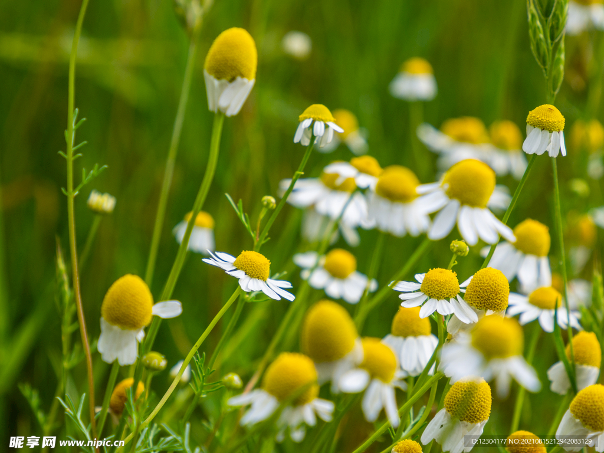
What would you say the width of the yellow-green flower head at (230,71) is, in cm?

0.9 centimeters

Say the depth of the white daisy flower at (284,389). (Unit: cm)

10.6 centimeters

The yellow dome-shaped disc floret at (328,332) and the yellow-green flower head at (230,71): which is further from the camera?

the yellow-green flower head

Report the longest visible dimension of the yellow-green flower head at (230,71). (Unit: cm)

1.5 centimeters

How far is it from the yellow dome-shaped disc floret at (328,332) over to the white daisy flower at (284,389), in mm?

13 millimeters

